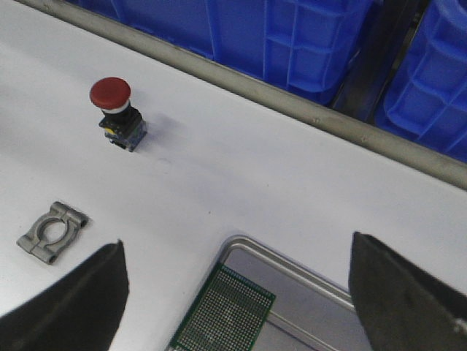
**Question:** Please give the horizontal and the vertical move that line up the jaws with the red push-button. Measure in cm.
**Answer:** left: 12.1cm, up: 1.5cm

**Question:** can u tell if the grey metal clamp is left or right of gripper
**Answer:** left

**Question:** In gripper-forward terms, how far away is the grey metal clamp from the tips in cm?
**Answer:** about 18.9cm

